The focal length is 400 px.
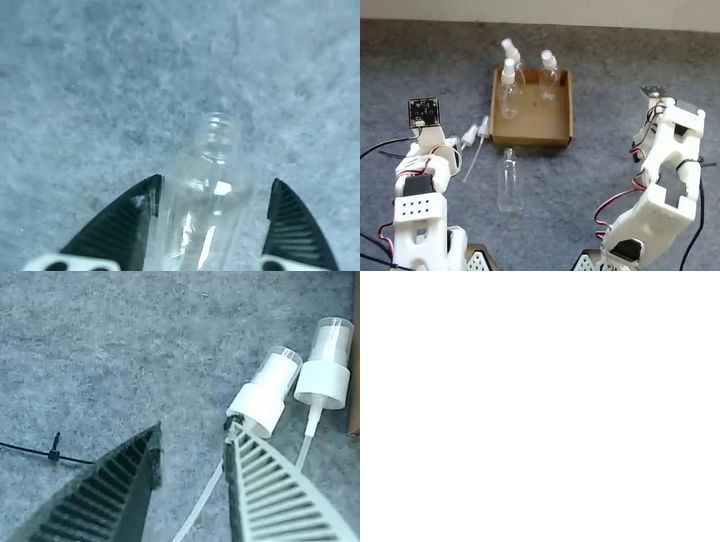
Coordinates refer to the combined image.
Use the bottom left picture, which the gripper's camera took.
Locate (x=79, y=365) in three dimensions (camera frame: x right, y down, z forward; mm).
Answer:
(-54, -22, 212)

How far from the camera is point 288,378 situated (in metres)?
0.189

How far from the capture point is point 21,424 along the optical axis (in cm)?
20.6

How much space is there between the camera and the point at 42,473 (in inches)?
7.84

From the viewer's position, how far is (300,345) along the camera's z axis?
0.678 ft

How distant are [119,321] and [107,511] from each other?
140 millimetres

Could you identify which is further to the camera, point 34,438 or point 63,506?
point 34,438

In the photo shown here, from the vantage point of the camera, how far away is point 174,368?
208mm

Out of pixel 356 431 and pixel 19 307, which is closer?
pixel 356 431

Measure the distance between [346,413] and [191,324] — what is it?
90 mm

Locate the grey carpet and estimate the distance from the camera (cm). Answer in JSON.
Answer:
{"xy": [67, 273], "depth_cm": 22.8}

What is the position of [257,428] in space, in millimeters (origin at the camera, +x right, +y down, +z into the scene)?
(36, 10, 186)

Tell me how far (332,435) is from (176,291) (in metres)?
0.111

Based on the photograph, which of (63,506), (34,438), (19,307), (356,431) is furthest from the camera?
(19,307)

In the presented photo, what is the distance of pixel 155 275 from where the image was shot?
8.79 inches

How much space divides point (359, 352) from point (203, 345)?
0.075 metres

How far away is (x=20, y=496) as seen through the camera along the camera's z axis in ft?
0.646

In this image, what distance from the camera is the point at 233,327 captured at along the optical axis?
8.34 inches

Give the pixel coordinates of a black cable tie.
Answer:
(6, 446)
